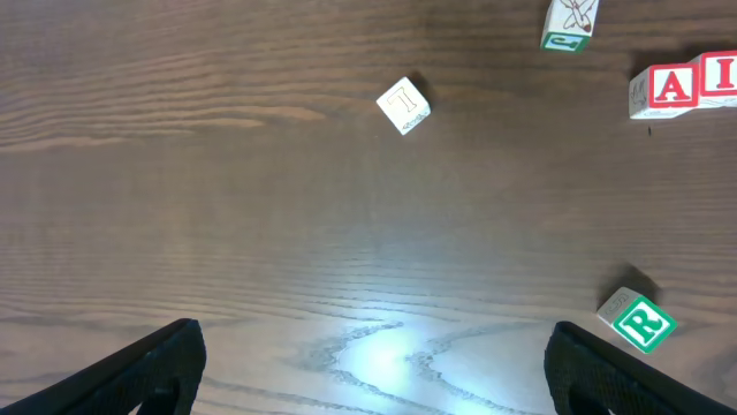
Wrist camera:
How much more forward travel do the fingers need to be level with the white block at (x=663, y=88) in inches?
approx. 7.4 in
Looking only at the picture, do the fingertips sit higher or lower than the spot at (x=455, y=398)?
higher
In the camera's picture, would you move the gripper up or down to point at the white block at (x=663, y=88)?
up
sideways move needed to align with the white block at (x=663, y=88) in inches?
right: 7.7 in
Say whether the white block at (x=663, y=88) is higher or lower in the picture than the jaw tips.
higher
